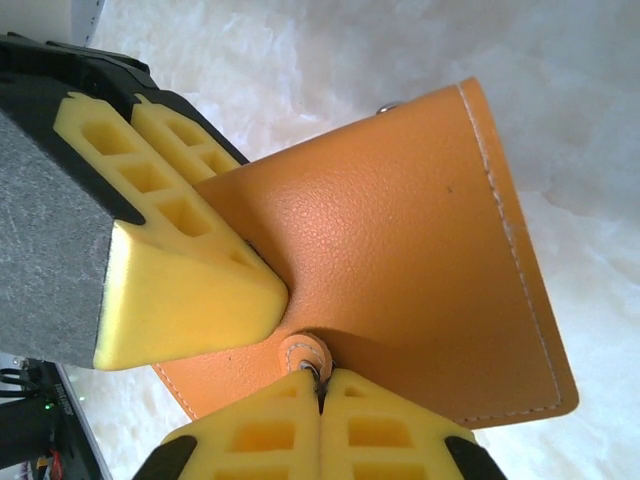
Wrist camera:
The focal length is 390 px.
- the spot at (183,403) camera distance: 11.4 centimetres
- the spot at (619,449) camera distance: 14.9 centimetres
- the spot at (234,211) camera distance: 8.9 centimetres
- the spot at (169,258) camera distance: 7.3 centimetres
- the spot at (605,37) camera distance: 15.8 centimetres
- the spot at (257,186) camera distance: 8.6 centimetres
